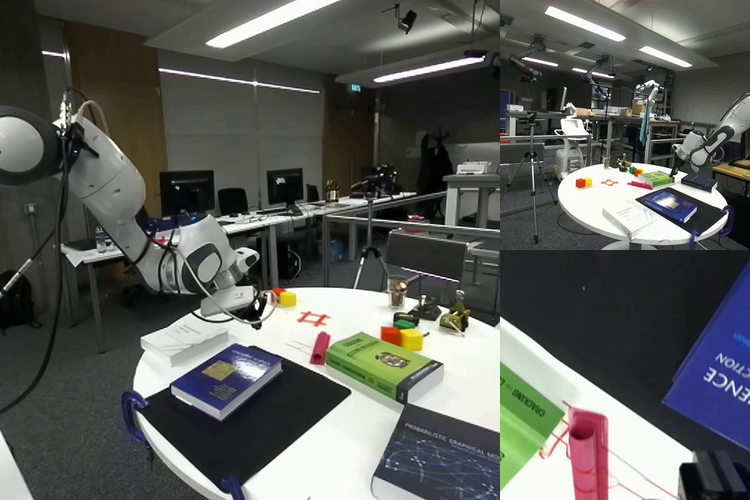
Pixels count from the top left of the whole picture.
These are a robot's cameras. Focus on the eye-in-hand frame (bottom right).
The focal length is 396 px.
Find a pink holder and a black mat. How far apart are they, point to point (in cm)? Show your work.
Pink holder: at (589, 470), depth: about 42.4 cm
Black mat: at (615, 297), depth: about 30.5 cm
Difference across the image: about 14.9 cm
Depth difference = 42.4 - 30.5 = 11.9 cm
Total distance = sqrt(difference across the image^2 + depth difference^2) = sqrt(14.9^2 + 11.9^2) = 19.1 cm
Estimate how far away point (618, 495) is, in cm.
47.4
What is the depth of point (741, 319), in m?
0.246
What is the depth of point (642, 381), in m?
0.348
